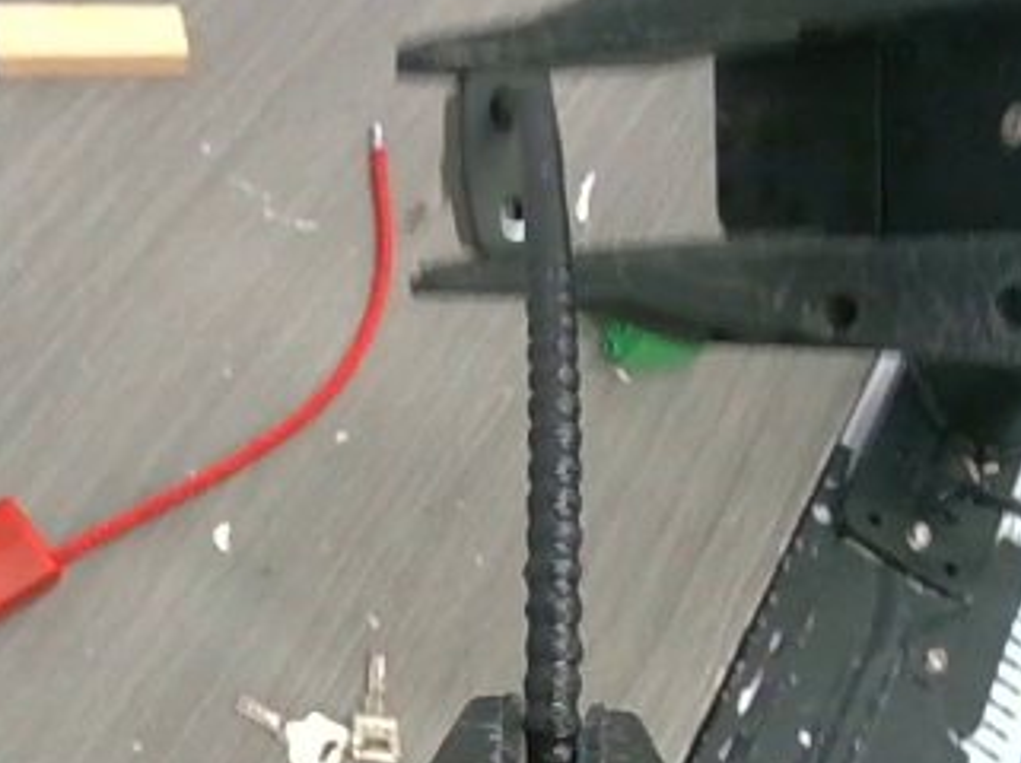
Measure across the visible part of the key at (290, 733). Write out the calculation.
Real span ≈ 4.1 cm
Endpoints: (236, 706), (341, 758)
Span in pixels = √((341 - 236)² + (758 - 706)²) = 117 px
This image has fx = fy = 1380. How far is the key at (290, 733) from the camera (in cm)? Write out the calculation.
Distance from the camera = focal length · real span / span in pixels = 1380 · 4.1 / 117 = 48.4 cm
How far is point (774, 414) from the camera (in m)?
0.61
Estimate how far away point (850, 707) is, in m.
0.56
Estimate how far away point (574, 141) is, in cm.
62.7
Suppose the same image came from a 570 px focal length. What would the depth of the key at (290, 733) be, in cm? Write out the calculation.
Distance from the camera = focal length · real span / span in pixels = 570 · 4.1 / 117 = 20.0 cm
